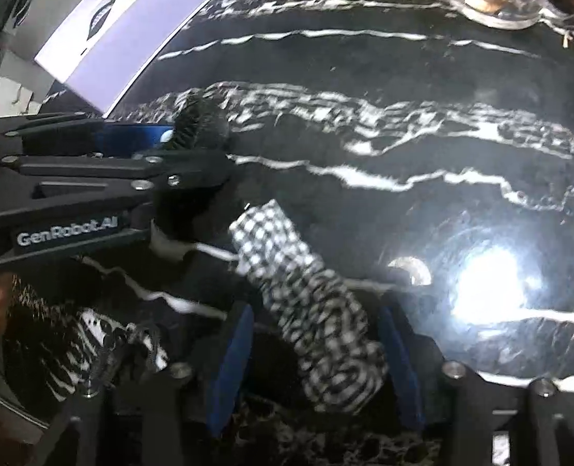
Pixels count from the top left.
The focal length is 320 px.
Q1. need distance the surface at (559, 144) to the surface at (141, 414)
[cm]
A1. 20.3 centimeters.

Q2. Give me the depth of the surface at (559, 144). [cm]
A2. 11.3 centimeters.

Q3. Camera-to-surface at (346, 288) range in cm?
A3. 13.6 centimeters.

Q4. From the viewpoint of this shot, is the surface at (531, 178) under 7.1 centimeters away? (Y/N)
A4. N.

